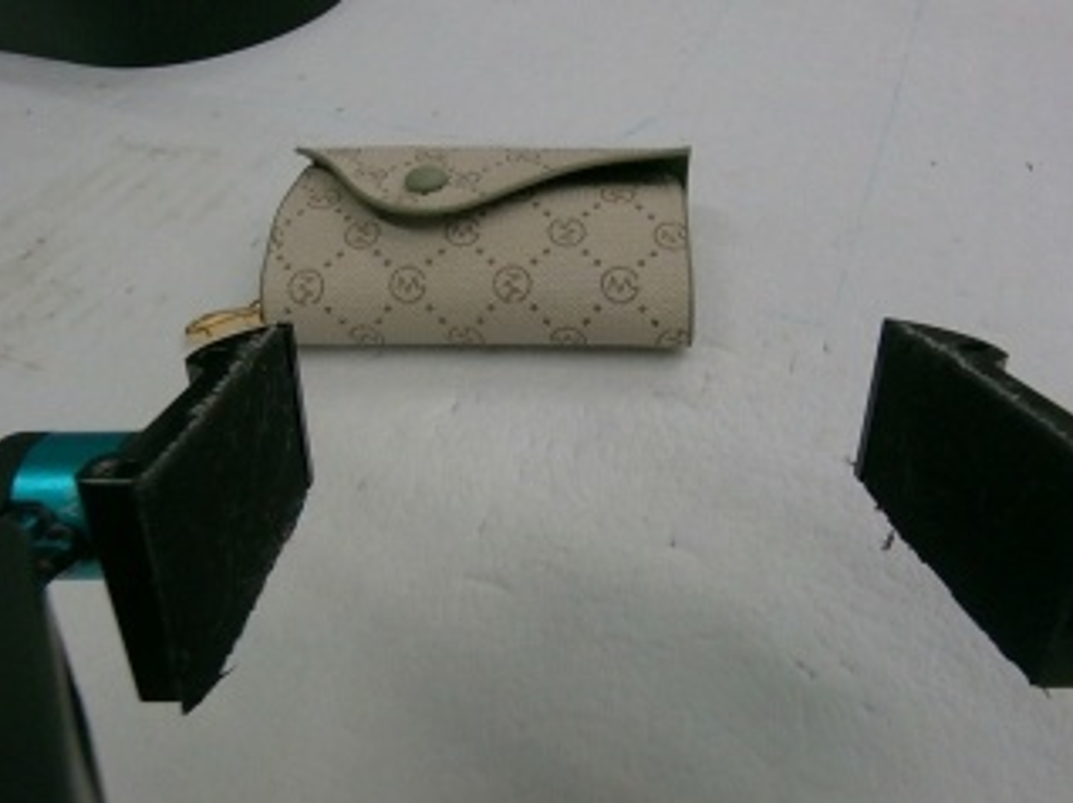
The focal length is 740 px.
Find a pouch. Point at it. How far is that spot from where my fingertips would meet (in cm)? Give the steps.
Where the fingertips would meet: pixel (583, 447), depth ~ 11.2 cm
Pouch: pixel (484, 247), depth ~ 16.7 cm
Ahead = object depth - fingertip depth = 16.7 - 11.2 = 5.5 cm
Right of the fingertips ~ -1.8 cm
Down from the fingertips ~ -4.2 cm
Distance = sqrt(ahead**2 + right**2 + down**2) = sqrt(5.5**2 + (-1.8)**2 + (-4.2)**2) = 7.2 cm
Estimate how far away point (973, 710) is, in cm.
11.5
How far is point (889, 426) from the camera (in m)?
0.098
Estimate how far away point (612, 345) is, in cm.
17.6
